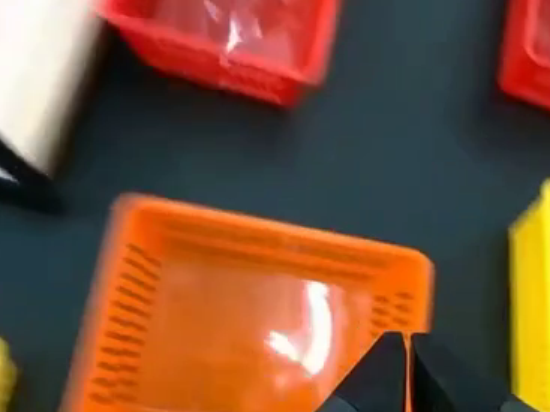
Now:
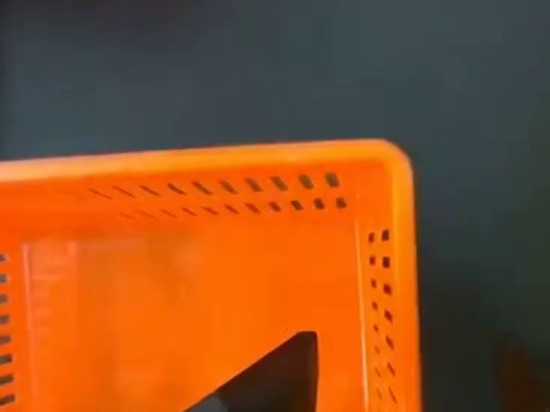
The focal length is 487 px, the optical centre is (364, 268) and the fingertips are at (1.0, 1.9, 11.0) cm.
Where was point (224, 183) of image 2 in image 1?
[325, 251]
